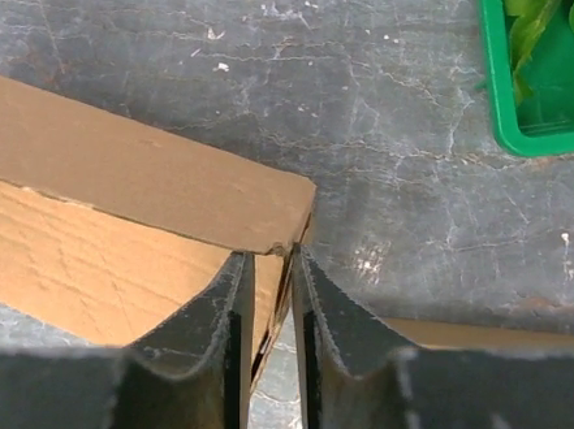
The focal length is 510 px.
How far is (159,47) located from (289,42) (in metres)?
0.096

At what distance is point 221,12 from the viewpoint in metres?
0.360

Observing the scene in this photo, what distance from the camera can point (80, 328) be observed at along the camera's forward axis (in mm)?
201

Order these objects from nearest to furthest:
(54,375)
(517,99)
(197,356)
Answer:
1. (54,375)
2. (197,356)
3. (517,99)

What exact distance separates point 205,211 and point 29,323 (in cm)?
29.5

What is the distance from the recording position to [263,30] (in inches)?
14.12

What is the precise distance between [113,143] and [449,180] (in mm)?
244

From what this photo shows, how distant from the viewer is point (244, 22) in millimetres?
359

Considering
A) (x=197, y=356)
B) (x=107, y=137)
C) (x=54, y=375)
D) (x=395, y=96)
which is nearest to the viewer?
(x=54, y=375)

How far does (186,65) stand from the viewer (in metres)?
0.366

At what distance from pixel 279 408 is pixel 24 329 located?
8.11 inches

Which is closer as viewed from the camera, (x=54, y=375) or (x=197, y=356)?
(x=54, y=375)

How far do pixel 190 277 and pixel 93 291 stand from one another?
45mm

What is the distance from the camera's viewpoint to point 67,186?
17.0 cm

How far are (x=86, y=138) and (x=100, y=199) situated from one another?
0.031m

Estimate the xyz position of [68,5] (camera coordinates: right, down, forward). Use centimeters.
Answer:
(-16.4, -15.7, 37.1)

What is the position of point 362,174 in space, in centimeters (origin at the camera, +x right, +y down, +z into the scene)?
(5.3, -2.8, 36.0)

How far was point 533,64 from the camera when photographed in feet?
1.109

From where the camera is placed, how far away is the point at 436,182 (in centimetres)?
35.5

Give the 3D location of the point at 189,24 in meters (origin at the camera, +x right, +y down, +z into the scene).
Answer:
(-0.071, -0.139, 0.363)

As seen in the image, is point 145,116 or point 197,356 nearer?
point 197,356

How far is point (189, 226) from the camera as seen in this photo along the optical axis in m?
0.164
